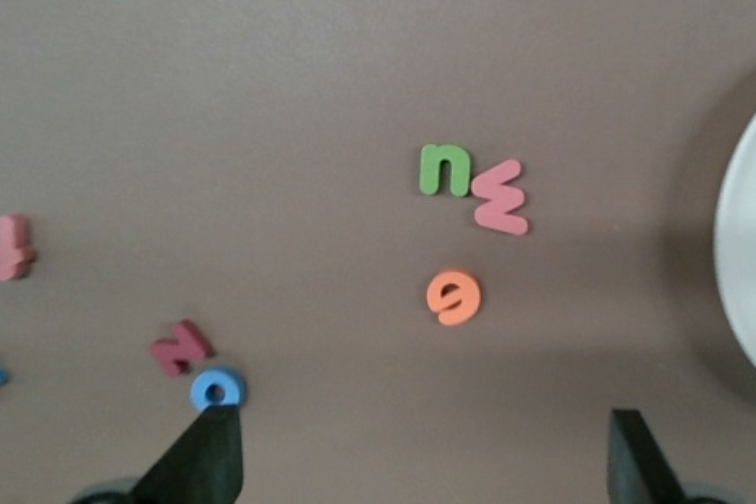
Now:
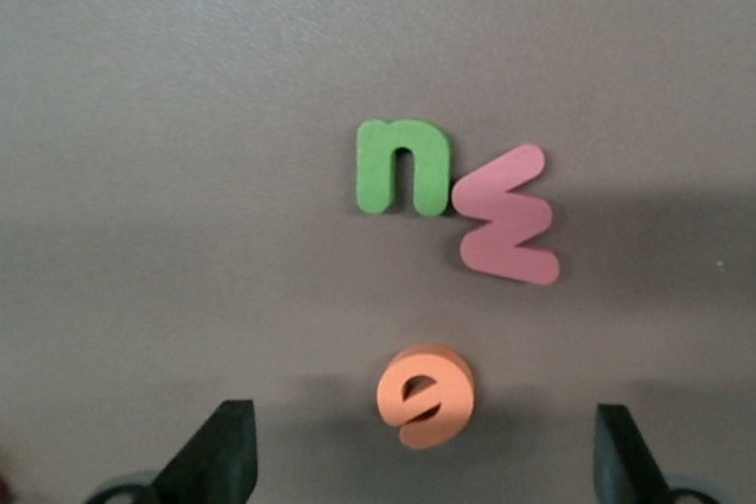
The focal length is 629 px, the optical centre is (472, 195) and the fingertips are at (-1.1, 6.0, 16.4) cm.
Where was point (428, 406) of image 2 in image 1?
[455, 300]
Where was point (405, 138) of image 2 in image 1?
[447, 154]
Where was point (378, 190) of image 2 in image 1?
[431, 182]
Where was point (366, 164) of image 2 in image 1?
[425, 168]
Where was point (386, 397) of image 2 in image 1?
[431, 296]
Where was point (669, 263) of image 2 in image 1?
[588, 225]
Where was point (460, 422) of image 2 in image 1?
[472, 310]
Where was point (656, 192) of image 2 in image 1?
[581, 186]
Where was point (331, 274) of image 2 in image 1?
[402, 227]
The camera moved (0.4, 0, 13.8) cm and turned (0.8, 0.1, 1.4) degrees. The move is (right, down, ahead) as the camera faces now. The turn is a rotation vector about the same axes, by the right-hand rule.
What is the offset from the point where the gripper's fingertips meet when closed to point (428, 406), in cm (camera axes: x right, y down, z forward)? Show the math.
Match in image 1: (455, 300)
Lens distortion: small
Without the rotation = (455, 300) rotated by (-0.8, -0.1, -1.4) degrees = (457, 309)
Disparity in y = 309 - 406 = -97 px
Pixels from centre = 309 - 195 = 114 px
Depth = (focal length · move down - pixels from centre · move ahead) / disparity = (629 · 0 - 114 · 13.8) / (-97) = (0 - 1573.2) / (-97) = -1573.2 / (-97) = 16.2 cm
Right of the camera = (x - centre x) · depth / focal length = (428 - 472) · 16.2 / 629 = -1.1 cm
Down from the camera = (y - centre y) · depth / focal length = (406 - 195) · 16.2 / 629 = 5.4 cm
From the fingertips = (right, down, depth) - fingertips = (-1.1, 5.4, 16.2) - (-1.1, 6.0, 16.4) = (0.0, -0.6, -0.2) cm
Is that point where the fingertips would close? yes
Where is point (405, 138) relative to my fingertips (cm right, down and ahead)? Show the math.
Match in image 1: (447, 154)
Lens distortion: small
Without the rotation = (447, 154) rotated by (-0.8, -0.1, -1.4) degrees = (445, 163)
Disparity in x = 445 - 405 = 40 px
Pixels from centre = 445 - 472 = -27 px
Depth = (focal length · move right - pixels from centre · move ahead) / disparity = (629 · 0.4 - (-27) · 13.8) / 40 = (251.6 - (-372.6)) / 40 = 624.2 / 40 = 15.6 cm
Right of the camera = (x - centre x) · depth / focal length = (405 - 472) · 15.6 / 629 = -1.7 cm
Down from the camera = (y - centre y) · depth / focal length = (138 - 195) · 15.6 / 629 = -1.4 cm
From the fingertips = (right, down, depth) - fingertips = (-1.7, -1.4, 15.6) - (-1.1, 6.0, 16.4) = (-0.6, -7.4, -0.8) cm
Is that point where the fingertips would close? no
